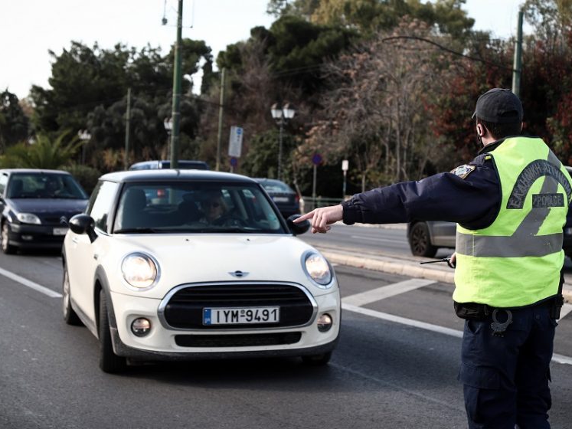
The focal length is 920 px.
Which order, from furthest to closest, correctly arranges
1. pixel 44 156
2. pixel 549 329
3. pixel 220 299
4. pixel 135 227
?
pixel 44 156 > pixel 135 227 > pixel 220 299 > pixel 549 329

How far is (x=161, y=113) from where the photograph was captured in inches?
2707

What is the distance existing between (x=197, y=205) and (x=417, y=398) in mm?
2587

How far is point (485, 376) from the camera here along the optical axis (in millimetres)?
3460

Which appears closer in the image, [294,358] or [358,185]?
[294,358]

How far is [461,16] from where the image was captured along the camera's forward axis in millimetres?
65234

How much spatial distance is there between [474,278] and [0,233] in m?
14.3

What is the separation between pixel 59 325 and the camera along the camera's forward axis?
847 cm

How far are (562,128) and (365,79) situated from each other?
13.6 metres

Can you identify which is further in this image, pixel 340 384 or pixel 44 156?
pixel 44 156

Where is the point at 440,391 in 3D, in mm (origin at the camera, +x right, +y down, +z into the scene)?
(1029, 1174, 6092)

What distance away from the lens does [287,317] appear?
20.3 ft

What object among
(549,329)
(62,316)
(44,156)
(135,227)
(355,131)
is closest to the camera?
(549,329)

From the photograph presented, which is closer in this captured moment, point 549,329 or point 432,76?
point 549,329

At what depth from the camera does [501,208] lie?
11.4ft

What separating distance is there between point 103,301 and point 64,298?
7.71 feet

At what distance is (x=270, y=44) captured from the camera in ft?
202

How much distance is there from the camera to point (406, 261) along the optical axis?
45.2 ft

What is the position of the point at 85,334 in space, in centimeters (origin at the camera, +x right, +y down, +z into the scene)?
(-177, 105, 806)

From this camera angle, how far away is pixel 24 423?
5178mm

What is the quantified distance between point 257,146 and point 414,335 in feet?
142

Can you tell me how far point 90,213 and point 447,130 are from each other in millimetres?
26316

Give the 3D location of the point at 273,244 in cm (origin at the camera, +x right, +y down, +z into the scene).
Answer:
(-9, 23, 682)
